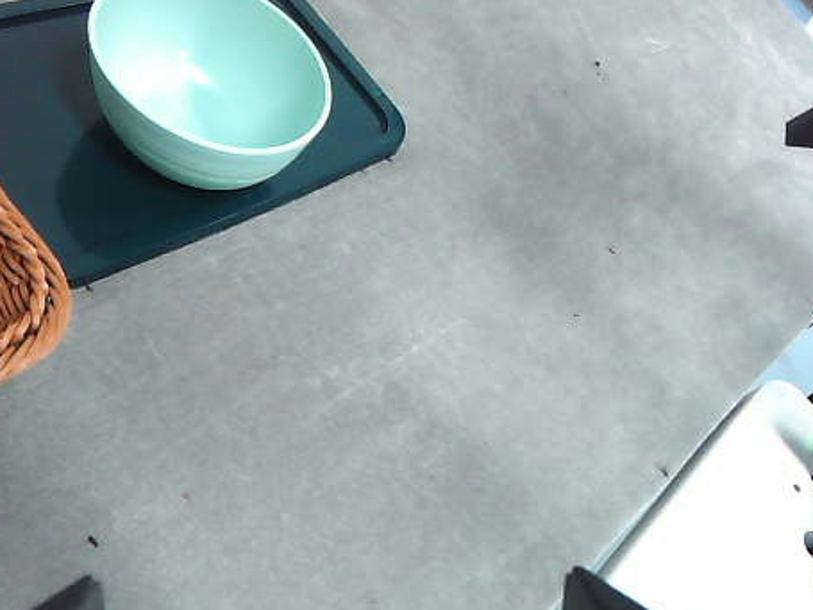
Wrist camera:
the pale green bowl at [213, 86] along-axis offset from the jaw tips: 39 centimetres
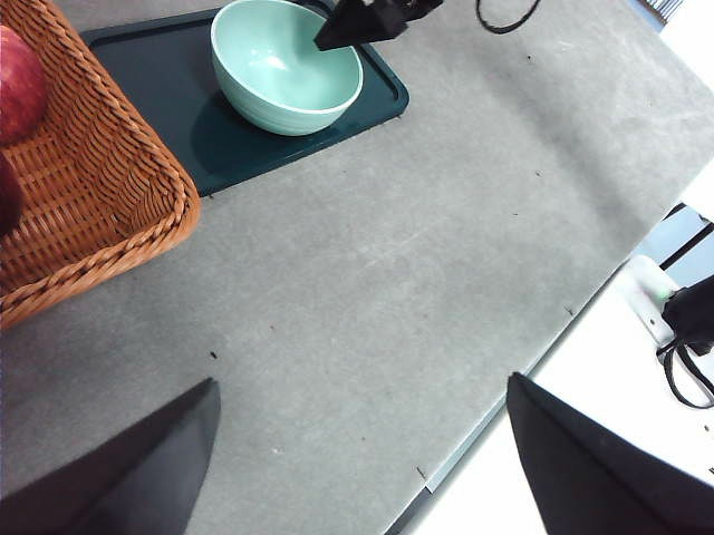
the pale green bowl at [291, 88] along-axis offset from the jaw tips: 38 centimetres
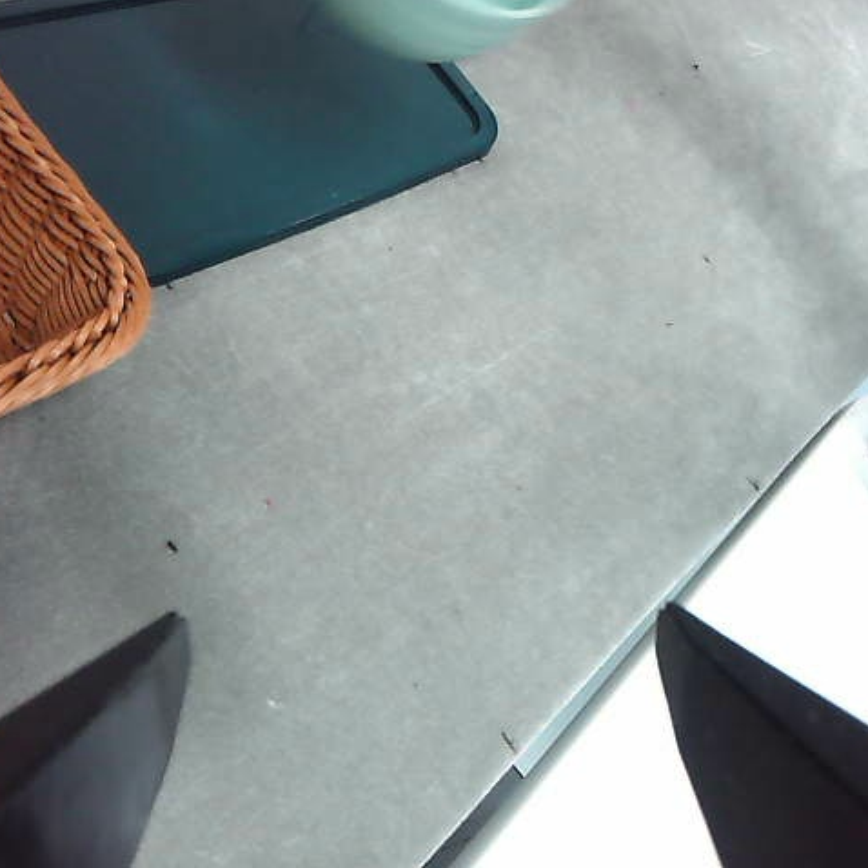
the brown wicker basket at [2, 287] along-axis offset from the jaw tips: 22 centimetres
